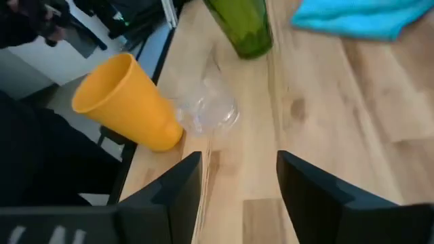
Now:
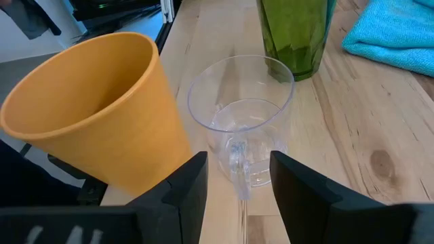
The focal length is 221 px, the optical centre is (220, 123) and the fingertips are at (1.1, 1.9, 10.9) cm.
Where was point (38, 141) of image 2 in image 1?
[87, 113]
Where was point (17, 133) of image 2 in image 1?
[78, 110]
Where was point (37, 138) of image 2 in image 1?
[86, 111]
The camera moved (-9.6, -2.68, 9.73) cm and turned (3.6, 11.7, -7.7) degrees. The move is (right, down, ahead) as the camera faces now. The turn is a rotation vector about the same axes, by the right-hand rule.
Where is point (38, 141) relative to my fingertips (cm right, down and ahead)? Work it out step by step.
Same point in image 1: (87, 113)
Lens distortion: small
Without the rotation = (87, 113) rotated by (-3.6, -11.7, 7.7) degrees = (19, 102)
Shift in y = 102 − 141 = -39 px
Pixels from centre = 102 − 123 = -21 px
Depth = (focal length × move down − pixels from centre × move ahead) ÷ shift = (221 × (-2.68) − (-21) × 9.73) ÷ (-39) = (-592.28 − (-204.33)) ÷ (-39) = -387.95 ÷ (-39) = 9.9 cm
Right of the camera ≈ -8.4 cm
Down from the camera ≈ 0.9 cm
From the fingertips = (right, down, depth) − fingertips = (-8.4, 0.9, 9.9) − (1.1, 1.9, 10.9) = (-9.5, -1.0, -1.0) cm
Would the fingertips close on that exact spot? no
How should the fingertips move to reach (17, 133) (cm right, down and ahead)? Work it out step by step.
Same point in image 1: (78, 110)
Lens distortion: small
Without the rotation = (78, 110) rotated by (-3.6, -11.7, 7.7) degrees = (7, 97)
Shift in y = 97 − 133 = -36 px
Pixels from centre = 97 − 123 = -26 px
Depth = (focal length × move down − pixels from centre × move ahead) ÷ shift = (221 × (-2.68) − (-26) × 9.73) ÷ (-36) = (-592.28 − (-252.98)) ÷ (-36) = -339.3 ÷ (-36) = 9.4 cm
Right of the camera = (x − centre x) × depth ÷ focal length = (17 − 220) × 9.4 ÷ 221 = -8.6 cm
Down from the camera = (y − centre y) × depth ÷ focal length = (133 − 123) × 9.4 ÷ 221 = 0.4 cm
From the fingertips = (right, down, depth) − fingertips = (-8.6, 0.4, 9.4) − (1.1, 1.9, 10.9) = (-9.7, -1.5, -1.5) cm
Would the fingertips close on that exact spot? no
